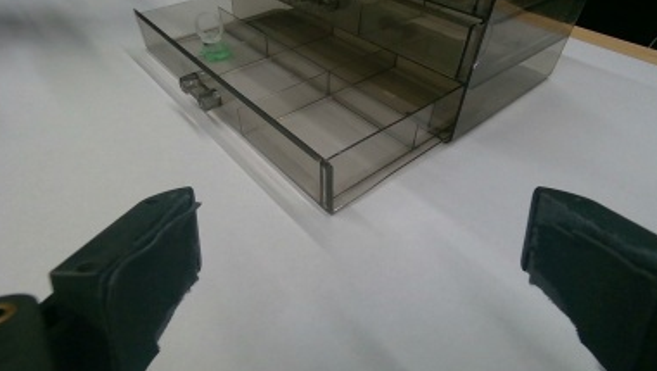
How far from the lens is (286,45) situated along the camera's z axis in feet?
0.982

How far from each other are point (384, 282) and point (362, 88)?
0.150 meters

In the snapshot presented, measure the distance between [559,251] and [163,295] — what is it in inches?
3.31

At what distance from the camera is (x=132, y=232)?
2.68 inches

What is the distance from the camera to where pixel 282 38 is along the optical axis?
0.305 meters

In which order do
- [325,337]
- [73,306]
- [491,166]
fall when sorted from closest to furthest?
[73,306] → [325,337] → [491,166]

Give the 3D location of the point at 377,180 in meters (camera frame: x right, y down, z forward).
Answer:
(0.025, -0.003, 0.190)

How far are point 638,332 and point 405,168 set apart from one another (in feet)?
0.458

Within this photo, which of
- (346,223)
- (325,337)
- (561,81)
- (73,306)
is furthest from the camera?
(561,81)

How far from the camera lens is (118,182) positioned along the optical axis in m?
0.187

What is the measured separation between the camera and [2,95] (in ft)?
0.792

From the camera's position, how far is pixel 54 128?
8.58 inches

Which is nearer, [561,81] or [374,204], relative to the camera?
[374,204]

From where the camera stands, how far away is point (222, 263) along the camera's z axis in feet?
0.505

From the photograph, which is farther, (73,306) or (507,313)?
(507,313)

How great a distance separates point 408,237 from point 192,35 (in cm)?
26.0

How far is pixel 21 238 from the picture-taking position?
16.1 cm

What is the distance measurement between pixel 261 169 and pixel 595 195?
16.9cm

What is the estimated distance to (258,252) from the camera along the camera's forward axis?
15.8cm

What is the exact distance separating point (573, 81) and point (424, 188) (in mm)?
179

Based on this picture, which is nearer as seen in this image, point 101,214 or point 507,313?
point 507,313

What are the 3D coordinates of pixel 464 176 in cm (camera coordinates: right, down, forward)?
(7.0, -0.5, 19.4)

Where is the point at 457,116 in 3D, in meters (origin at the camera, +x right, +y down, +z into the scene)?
(0.071, -0.038, 0.205)
